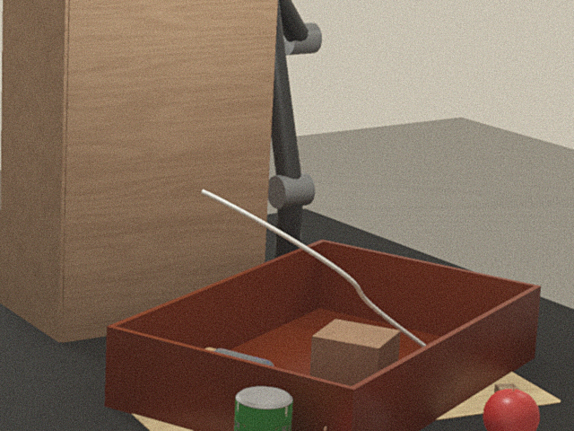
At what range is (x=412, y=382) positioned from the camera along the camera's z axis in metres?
2.54

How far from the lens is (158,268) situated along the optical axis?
9.646 ft

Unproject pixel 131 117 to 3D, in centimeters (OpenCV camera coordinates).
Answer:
(-24.1, -15.2, 284.6)

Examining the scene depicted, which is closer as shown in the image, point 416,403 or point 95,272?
point 416,403

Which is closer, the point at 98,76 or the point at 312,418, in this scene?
the point at 312,418

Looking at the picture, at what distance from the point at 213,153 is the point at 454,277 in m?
0.43

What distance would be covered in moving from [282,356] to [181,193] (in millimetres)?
311

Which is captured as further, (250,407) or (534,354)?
(534,354)

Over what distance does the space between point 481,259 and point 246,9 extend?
12.261ft

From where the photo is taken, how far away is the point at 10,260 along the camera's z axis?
9.849ft

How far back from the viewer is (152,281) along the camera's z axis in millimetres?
2941

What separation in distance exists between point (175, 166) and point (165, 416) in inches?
19.61

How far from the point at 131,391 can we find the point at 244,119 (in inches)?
22.40

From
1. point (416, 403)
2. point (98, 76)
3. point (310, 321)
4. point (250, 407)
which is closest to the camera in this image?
point (250, 407)

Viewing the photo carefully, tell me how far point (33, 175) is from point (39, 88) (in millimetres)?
143

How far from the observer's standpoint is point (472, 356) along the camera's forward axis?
8.871ft

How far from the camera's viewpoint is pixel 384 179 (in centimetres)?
765.0

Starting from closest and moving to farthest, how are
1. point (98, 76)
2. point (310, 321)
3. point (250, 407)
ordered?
1. point (250, 407)
2. point (98, 76)
3. point (310, 321)

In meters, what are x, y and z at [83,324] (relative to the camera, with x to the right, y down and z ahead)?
(-0.319, 0.171, 2.890)

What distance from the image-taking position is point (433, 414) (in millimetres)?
2622

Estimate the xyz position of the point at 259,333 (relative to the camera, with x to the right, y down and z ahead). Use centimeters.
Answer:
(-4.4, 18.9, 294.5)

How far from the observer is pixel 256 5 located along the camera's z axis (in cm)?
292.1

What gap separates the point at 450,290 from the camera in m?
2.97
